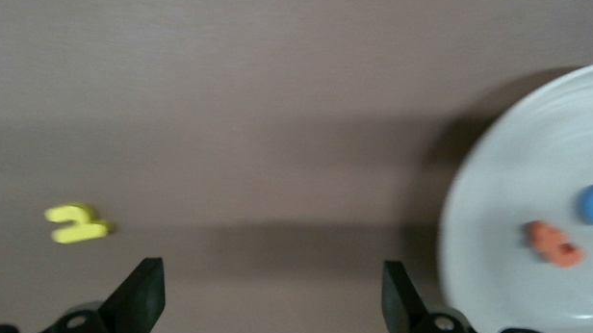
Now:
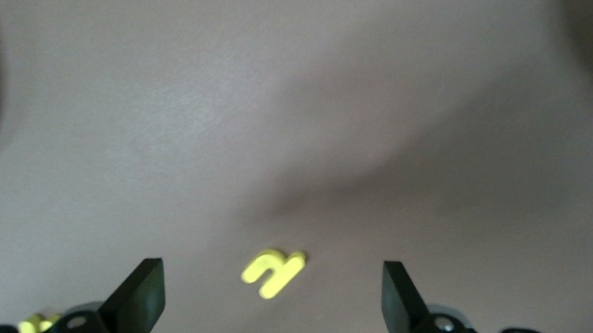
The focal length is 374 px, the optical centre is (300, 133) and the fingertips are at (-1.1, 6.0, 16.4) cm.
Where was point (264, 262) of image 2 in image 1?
[70, 212]
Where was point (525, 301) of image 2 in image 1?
out of view
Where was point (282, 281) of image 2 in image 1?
[78, 236]
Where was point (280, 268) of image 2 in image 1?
[82, 225]
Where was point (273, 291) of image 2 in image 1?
[66, 239]
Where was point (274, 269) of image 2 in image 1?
[77, 223]
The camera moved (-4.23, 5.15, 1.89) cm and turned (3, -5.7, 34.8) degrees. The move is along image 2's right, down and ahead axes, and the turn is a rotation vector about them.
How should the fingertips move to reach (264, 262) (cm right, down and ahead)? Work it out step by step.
Same point in image 1: (70, 212)
Lens distortion: small
Without the rotation = (70, 212) rotated by (-3, 5.7, -34.8) degrees = (200, 332)
Parallax in y = 332 − 262 = 70 px
Pixels from centre = 332 − 133 = 199 px
Depth = (focal length × move down − pixels from centre × move ahead) / parallax = (374 × 5.15 − 199 × 1.89) / 70 = (1926.1 − 376.11) / 70 = 1549.99 / 70 = 22.1 cm
Right of the camera = (x − centre x) × depth / focal length = (264 − 300) × 22.1 / 374 = -2.1 cm
Down from the camera = (y − centre y) × depth / focal length = (262 − 133) × 22.1 / 374 = 7.6 cm
Offset = (right, down, depth) − fingertips = (-2.1, 7.6, 22.1) − (-1.1, 6.0, 16.4) = (-1.0, 1.6, 5.7) cm
Is that point where the fingertips would close? no
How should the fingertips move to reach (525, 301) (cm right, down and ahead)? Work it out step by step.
Same point in image 1: out of view, so can't triangulate
Depth ≈ 21.8 cm
Right of the camera ≈ 13.3 cm
Down from the camera ≈ 10.0 cm
Offset = (right, down, depth) − fingertips = (13.3, 10.0, 21.8) − (-1.1, 6.0, 16.4) = (14.4, 4.0, 5.4) cm
Is that point where the fingertips would close? no
